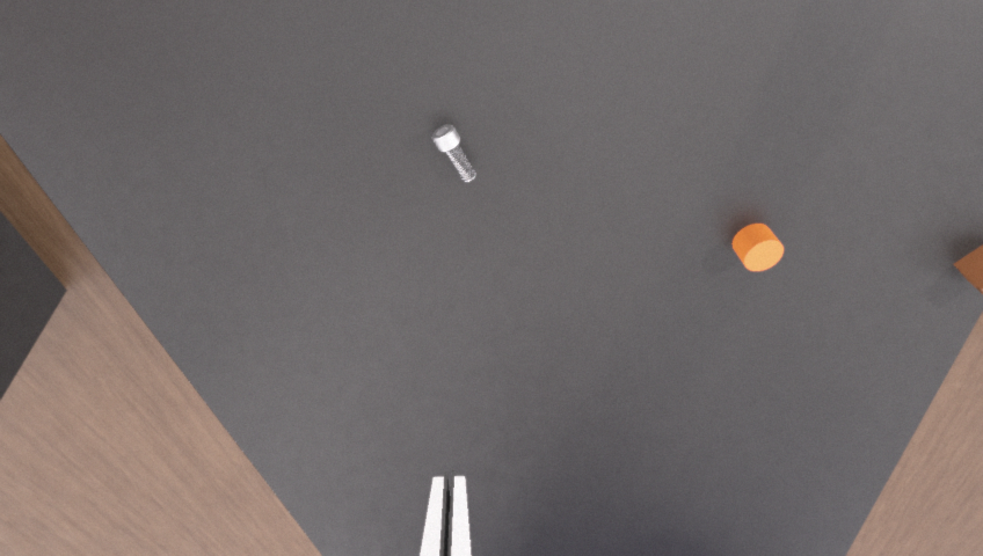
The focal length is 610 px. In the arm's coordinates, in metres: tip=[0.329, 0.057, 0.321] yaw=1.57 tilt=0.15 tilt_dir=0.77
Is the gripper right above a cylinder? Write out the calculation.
Cylinder: at (757, 247)
Spot straight below the gripper: (415, 38)
Offset right in the picture ~ 0.237 m
Offset up in the picture ~ -0.163 m
Picture right, in the arm's axes = (cos(yaw), sin(yaw)) = (cos(1.57), sin(1.57)) = (0.001, 1.000)
Picture up, in the arm's axes = (-sin(yaw), cos(yaw)) = (-1.000, 0.001)
Move = offset right * picture right + offset up * picture up = 0.237 * (0.001, 1.000) + (-0.163) * (-1.000, 0.001) = (0.163, 0.237) m
Target = tip + move = (0.329, 0.057) + (0.163, 0.237) = (0.492, 0.294) m
Length of the move = sqrt(0.163**2 + 0.237**2) = 0.288 m
Lined up (within 0.02 m)? 0.288 >= 0.02, so no
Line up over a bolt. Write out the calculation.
Bolt: at (454, 152)
Spot straight below the gripper: (415, 38)
Offset right in the picture ~ 0.017 m
Offset up in the picture ~ -0.068 m
Picture right, in the arm's axes = (cos(yaw), sin(yaw)) = (cos(1.57), sin(1.57)) = (0.001, 1.000)
Picture up, in the arm's axes = (-sin(yaw), cos(yaw)) = (-1.000, 0.001)
Move = offset right * picture right + offset up * picture up = 0.017 * (0.001, 1.000) + (-0.068) * (-1.000, 0.001) = (0.068, 0.017) m
Target = tip + move = (0.329, 0.057) + (0.068, 0.017) = (0.397, 0.074) m
Length of the move = sqrt(0.068**2 + 0.017**2) = 0.070 m
Lined up before the move (within 0.02 m)? 0.070 >= 0.02, so no
